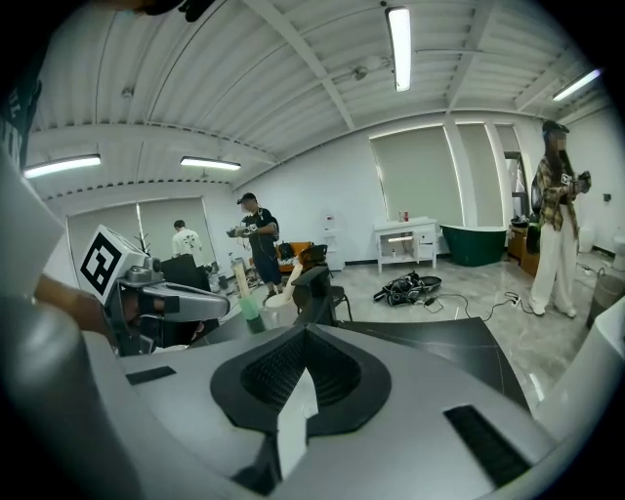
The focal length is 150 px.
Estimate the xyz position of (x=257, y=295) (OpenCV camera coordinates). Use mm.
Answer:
(-990, 859, 2679)

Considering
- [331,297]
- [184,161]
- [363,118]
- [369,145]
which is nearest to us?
[331,297]

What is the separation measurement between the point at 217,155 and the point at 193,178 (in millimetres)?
1286

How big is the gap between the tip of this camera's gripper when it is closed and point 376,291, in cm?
210.6

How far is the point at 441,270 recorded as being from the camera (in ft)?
6.21

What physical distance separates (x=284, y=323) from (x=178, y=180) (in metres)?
4.42

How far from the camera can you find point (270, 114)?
1.80 meters

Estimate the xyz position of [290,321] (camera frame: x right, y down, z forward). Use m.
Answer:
(-0.054, 0.207, 0.403)

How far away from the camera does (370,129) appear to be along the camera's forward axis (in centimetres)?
238.6

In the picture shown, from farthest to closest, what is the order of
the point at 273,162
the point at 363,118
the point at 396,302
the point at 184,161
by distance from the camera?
the point at 273,162
the point at 363,118
the point at 184,161
the point at 396,302

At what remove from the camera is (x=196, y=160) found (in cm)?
184.0

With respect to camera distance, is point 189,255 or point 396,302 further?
point 396,302

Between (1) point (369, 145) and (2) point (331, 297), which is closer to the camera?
(2) point (331, 297)

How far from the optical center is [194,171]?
2.73 m

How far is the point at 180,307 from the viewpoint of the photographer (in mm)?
127

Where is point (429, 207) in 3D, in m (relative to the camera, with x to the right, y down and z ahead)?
(2.324, -0.834, 2.346)

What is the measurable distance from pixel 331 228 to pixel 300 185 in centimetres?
129.4

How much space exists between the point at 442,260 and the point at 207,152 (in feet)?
15.86

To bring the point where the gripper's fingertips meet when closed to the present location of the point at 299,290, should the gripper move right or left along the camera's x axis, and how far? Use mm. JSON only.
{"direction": "left", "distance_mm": 68}

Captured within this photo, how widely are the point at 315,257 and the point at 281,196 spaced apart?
6.311ft

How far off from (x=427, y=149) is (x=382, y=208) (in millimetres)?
1518

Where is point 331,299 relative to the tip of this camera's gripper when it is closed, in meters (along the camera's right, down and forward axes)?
(0.063, 0.070, 0.253)

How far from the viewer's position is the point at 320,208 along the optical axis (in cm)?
323.1

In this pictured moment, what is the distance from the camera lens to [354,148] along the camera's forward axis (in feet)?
8.62

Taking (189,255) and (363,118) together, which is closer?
(189,255)

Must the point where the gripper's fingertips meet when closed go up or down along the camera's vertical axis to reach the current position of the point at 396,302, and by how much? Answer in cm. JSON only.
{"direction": "down", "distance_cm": 52.2}

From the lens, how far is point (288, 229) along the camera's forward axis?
370.5cm
